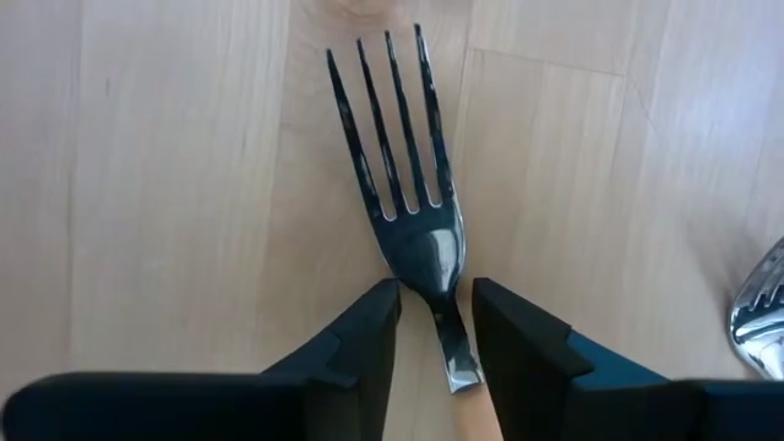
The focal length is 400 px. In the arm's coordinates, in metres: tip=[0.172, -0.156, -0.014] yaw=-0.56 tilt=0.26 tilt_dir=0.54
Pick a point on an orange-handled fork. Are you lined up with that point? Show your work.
Orange-handled fork: pixel (429, 250)
Where the gripper would land: (432, 293)
Error right in the image ≈ -0.003 m
Error up in the image ≈ 0.014 m
Image right, in the arm's axes = (cos(yaw), sin(yaw)) = (cos(-0.56), sin(-0.56)) = (0.847, -0.531)
Image up, in the arm's axes = (-sin(yaw), cos(yaw)) = (0.531, 0.847)
Move = error right × image right + error up × image up = -0.003 × (0.847, -0.531) + 0.014 × (0.531, 0.847) = (0.005, 0.013) m
New position = tip + move = (0.172, -0.156) + (0.005, 0.013) = (0.177, -0.143) m
Length of the move = √(0.005² + 0.013²) = 0.014 m
Lined up (within 0.02 m)? 0.014 < 0.02, so yes
